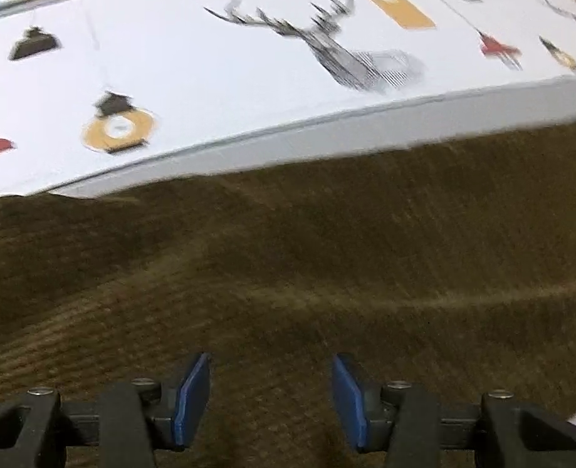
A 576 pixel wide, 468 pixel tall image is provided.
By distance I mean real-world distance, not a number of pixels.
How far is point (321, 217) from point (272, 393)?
4.46 inches

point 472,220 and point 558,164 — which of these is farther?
point 558,164

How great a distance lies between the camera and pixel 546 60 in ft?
1.777

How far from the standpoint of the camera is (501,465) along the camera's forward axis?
0.066 meters

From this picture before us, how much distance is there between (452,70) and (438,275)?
0.289 m

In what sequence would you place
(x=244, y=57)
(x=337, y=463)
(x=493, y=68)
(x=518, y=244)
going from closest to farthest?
(x=337, y=463) < (x=518, y=244) < (x=244, y=57) < (x=493, y=68)

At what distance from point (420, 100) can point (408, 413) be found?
1.300 ft

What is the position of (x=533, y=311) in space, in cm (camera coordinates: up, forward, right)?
(-5.2, 28.4, 16.8)

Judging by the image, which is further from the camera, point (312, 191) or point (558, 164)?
point (558, 164)

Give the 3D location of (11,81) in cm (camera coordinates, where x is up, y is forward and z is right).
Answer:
(15.2, 37.9, -26.8)

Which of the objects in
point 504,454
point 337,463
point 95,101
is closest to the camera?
point 504,454

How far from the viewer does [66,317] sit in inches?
9.39

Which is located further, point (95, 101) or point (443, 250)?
point (95, 101)

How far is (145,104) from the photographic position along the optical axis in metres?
0.377

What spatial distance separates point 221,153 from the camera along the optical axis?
0.355 metres

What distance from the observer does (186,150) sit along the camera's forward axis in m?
0.352

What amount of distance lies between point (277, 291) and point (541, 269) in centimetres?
20.0

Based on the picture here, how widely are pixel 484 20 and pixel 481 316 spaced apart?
0.485 metres

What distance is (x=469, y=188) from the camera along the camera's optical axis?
33.8 cm

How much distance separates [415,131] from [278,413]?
277 mm

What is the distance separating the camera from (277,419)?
0.771 ft

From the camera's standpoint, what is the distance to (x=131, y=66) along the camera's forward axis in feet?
1.334

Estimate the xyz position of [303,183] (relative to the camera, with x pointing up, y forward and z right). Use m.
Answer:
(0.033, 0.302, 0.010)
